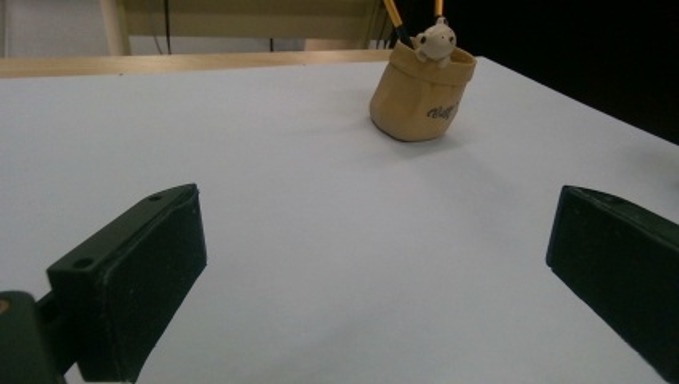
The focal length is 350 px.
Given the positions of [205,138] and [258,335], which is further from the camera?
[205,138]

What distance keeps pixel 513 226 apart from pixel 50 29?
2684 mm

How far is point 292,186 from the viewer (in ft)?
0.799

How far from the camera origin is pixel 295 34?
1.661 m

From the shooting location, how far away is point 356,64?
18.62 inches

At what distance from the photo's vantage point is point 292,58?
505 millimetres

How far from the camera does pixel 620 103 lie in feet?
3.283

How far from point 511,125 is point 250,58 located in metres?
0.347

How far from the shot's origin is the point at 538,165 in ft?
1.154

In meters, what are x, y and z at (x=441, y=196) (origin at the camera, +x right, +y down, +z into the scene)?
(0.080, 0.003, 0.272)

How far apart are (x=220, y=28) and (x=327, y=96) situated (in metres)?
1.342

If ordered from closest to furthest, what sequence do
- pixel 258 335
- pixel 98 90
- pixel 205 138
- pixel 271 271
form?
1. pixel 258 335
2. pixel 271 271
3. pixel 205 138
4. pixel 98 90

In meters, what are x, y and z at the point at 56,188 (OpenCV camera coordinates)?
(-0.162, -0.002, 0.198)

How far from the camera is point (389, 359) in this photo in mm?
160

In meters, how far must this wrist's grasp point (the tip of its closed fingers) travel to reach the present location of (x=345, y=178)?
0.153

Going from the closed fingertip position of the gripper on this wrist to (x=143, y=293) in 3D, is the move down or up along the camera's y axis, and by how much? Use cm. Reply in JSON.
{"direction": "down", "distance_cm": 1.8}

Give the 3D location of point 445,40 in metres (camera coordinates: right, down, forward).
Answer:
(0.082, -0.117, 0.267)

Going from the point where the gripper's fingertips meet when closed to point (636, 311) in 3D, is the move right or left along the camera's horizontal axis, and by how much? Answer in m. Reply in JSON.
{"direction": "right", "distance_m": 0.051}

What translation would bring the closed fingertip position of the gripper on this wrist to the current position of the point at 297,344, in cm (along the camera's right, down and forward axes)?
(-2.9, 6.7, 4.5)

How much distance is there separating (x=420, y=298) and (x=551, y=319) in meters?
0.080

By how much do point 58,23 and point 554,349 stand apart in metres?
2.864

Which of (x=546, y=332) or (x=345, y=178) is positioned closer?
(x=546, y=332)

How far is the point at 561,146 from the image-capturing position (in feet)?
1.315

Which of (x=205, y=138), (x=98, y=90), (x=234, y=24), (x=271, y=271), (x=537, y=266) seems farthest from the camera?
(x=234, y=24)

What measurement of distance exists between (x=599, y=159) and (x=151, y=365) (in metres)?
0.465

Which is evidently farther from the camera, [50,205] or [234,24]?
[234,24]

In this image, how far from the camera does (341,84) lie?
41.2 centimetres
